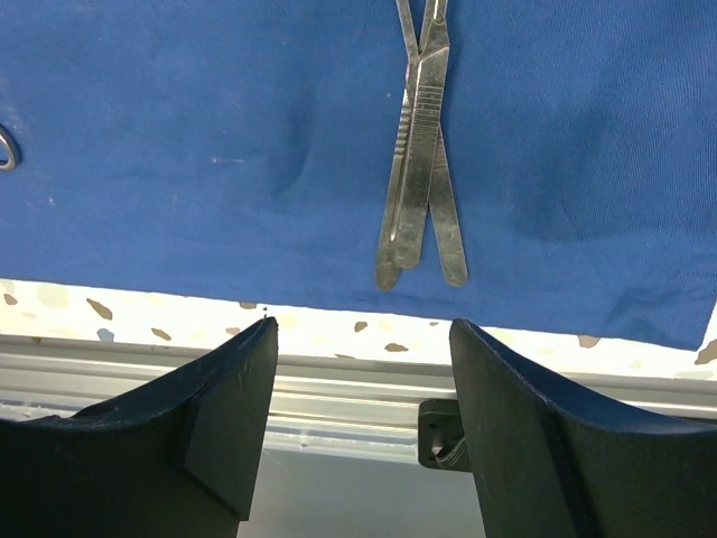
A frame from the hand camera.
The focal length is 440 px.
Estimate how far the tweezers at (419, 184) sits to the left or right of the gripper tips. Answer in m. right by 0.022 metres
Does the cloth at (205, 140) appear on the left or right relative to the tool tip? left
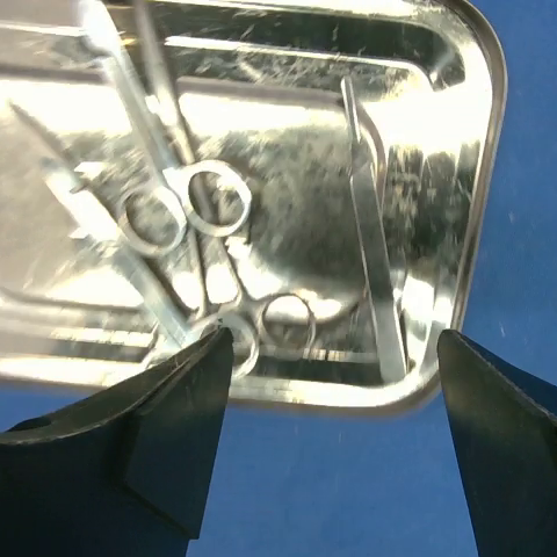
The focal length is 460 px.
Estimate how far the tray at (49, 316) sits to the left or right of the gripper tips. Answer in m. left by 0.124 metres
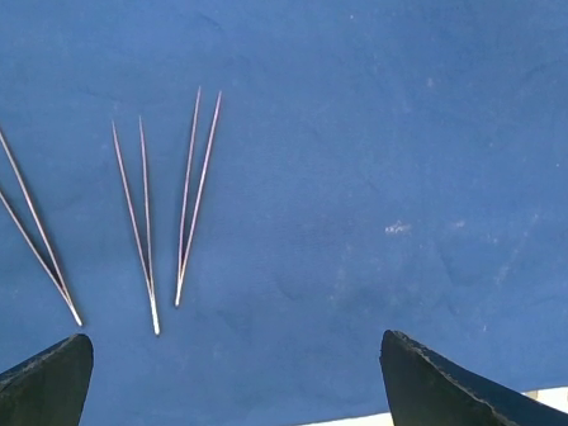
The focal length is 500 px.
Estimate how far the tweezers at (51, 266) sits to the left or right of the gripper tips. Answer in m. left by 0.117 metres
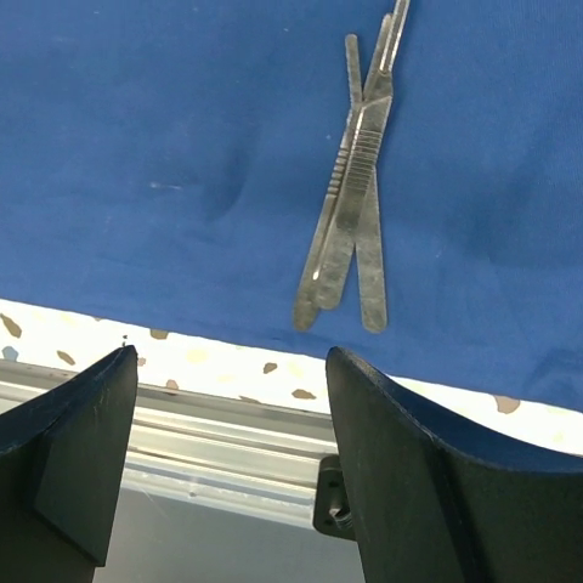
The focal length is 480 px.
Estimate how far the tweezers at (349, 224) sits to the left or right of the gripper tips. Answer in m. right by 0.048 metres
